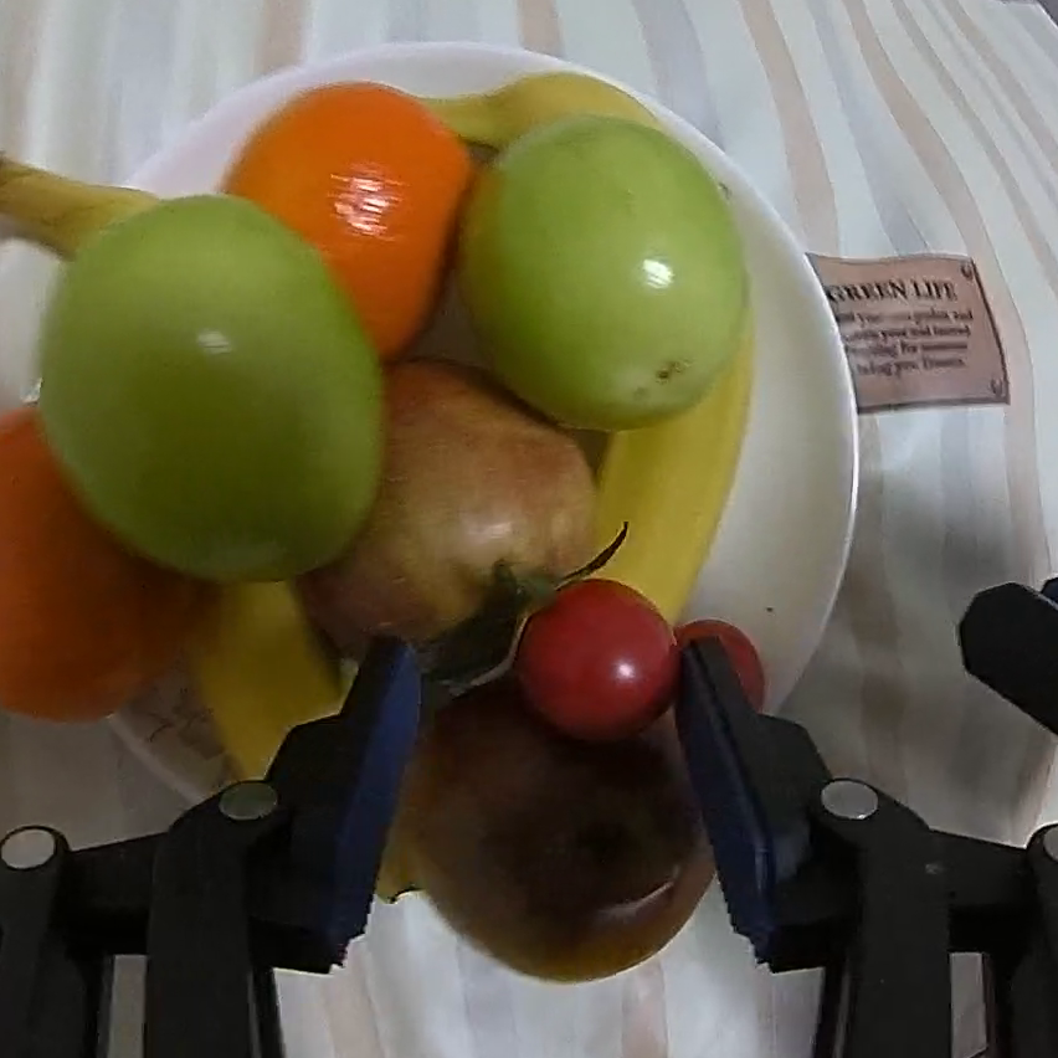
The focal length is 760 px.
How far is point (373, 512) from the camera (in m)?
0.122
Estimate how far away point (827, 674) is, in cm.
18.1
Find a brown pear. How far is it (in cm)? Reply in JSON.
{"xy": [563, 854], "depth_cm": 10.7}
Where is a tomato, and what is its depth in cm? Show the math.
Pixel: (596, 660)
Edges: (538, 714), (660, 612)
Span in pixels = √((660 - 538)² + (714 - 612)²) = 159 px
Physical span ≈ 2.4 cm
Depth = focal length × physical span / span in pixels = 760 × 2.4 / 159 = 11.5 cm
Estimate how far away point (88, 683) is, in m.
0.111
